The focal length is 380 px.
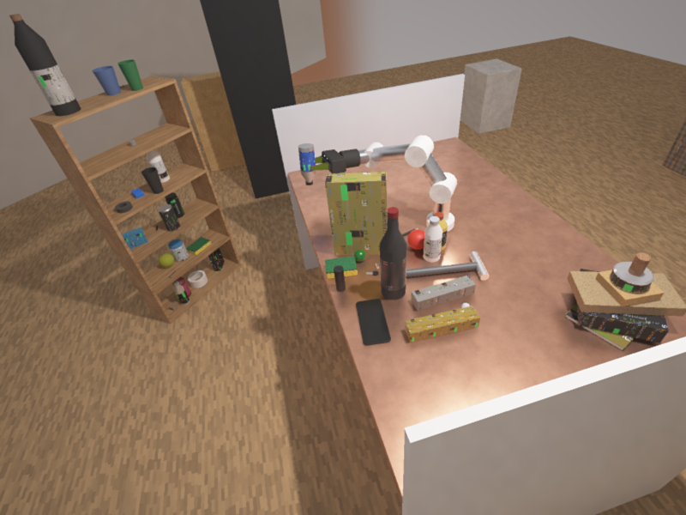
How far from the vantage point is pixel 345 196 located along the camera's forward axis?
1184mm

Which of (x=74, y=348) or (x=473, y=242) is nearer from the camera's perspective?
(x=473, y=242)

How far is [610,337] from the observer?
3.213 feet

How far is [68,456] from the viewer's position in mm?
1539

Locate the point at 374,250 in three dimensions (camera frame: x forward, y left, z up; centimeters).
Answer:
(131.7, -10.8, 2.5)

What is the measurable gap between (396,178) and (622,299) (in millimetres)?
1001

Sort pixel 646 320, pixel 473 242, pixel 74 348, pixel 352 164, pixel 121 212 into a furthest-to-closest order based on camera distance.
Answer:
pixel 74 348 > pixel 121 212 > pixel 352 164 > pixel 473 242 > pixel 646 320

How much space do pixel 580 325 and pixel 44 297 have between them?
2.736 meters

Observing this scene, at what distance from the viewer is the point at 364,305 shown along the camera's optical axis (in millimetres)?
1143

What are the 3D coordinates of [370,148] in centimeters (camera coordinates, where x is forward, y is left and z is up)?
(154.7, -11.3, 43.9)

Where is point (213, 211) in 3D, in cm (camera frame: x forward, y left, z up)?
(211.8, 71.5, 25.4)

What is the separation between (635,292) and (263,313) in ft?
5.215

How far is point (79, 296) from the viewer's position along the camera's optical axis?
2.265 metres

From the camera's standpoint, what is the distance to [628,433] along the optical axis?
746mm

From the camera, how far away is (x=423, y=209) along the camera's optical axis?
151.2cm

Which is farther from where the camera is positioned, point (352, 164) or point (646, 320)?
point (352, 164)

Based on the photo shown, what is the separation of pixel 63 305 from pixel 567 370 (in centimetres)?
251.6

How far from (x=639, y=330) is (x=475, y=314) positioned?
38.9 centimetres

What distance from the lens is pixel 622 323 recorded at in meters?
0.959

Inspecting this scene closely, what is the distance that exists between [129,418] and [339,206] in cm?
131.6

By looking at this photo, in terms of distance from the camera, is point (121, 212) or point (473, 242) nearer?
point (473, 242)

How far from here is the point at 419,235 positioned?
1.288 metres

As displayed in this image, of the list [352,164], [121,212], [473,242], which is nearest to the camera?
[473,242]
